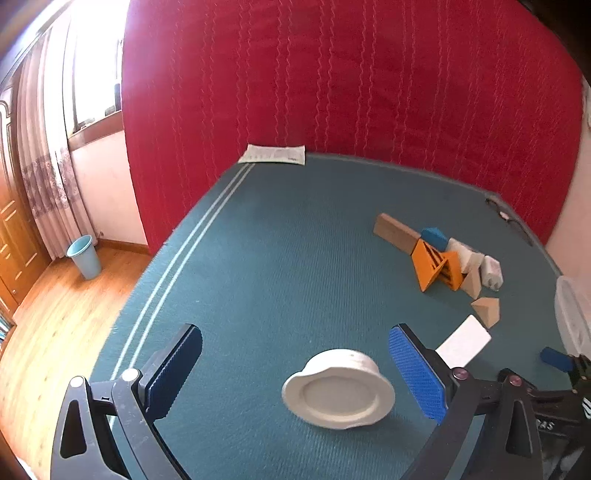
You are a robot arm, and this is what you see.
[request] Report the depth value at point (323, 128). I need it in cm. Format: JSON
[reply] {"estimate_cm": 49.4}
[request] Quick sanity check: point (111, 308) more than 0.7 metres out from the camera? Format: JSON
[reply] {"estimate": true}
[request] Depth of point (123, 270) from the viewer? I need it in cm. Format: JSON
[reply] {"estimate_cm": 107.9}
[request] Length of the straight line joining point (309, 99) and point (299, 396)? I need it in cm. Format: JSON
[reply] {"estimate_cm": 57.1}
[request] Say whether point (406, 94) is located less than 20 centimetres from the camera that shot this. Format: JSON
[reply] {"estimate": false}
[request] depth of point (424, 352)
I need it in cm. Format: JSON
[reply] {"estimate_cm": 7.9}
